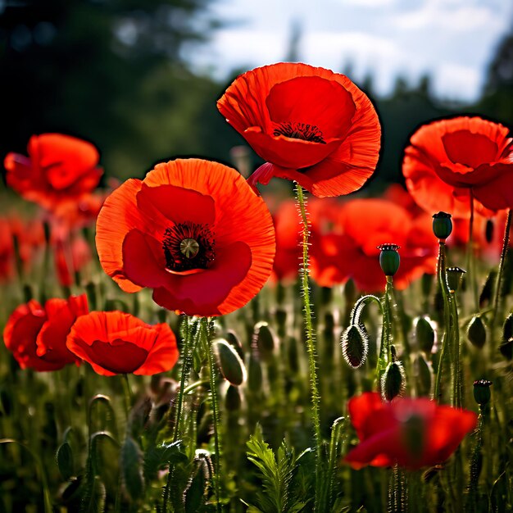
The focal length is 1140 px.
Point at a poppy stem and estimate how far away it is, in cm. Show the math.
Position in the image: (310, 340)
Edge pixels: (296, 183), (318, 510)
Span in pixels = sqrt((318 - 296)^2 + (510 - 183)^2) = 328 px
Physical span: about 14.3 cm
Distance from the camera = focal length * physical span / span in pixels = 1140 * 14.3 / 328 = 49.7 cm
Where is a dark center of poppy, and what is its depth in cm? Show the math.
Position in the image: (188, 247)
Edge pixels: (163, 248), (213, 245)
Span in pixels = sqrt((213 - 163)^2 + (248 - 245)^2) = 50 px
Physical span: about 2.3 cm
Distance from the camera = focal length * physical span / span in pixels = 1140 * 2.3 / 50 = 52.4 cm
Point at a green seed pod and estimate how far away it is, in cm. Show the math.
Position in the image: (355, 345)
Edge pixels: (354, 368), (355, 324)
Span in pixels = sqrt((355 - 354)^2 + (368 - 324)^2) = 44 px
Physical span: about 1.9 cm
Distance from the camera = focal length * physical span / span in pixels = 1140 * 1.9 / 44 = 49.2 cm
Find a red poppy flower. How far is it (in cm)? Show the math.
Position in the image: (188, 238)
Edge pixels: (97, 220), (273, 256)
Span in pixels = sqrt((273 - 97)^2 + (256 - 220)^2) = 180 px
Physical span: about 7.9 cm
Distance from the camera = focal length * physical span / span in pixels = 1140 * 7.9 / 180 = 50.0 cm
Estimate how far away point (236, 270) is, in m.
0.488
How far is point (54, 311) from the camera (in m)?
0.580
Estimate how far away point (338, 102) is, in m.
0.505
